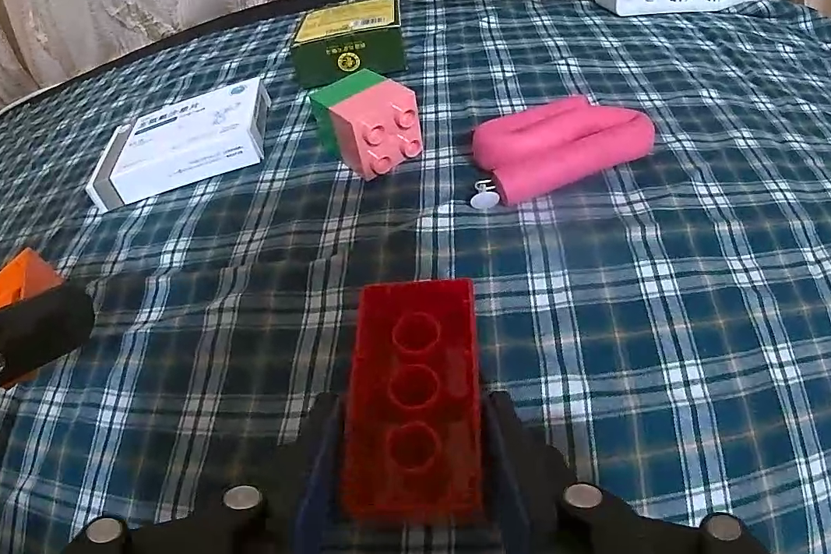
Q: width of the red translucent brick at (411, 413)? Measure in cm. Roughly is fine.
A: 3
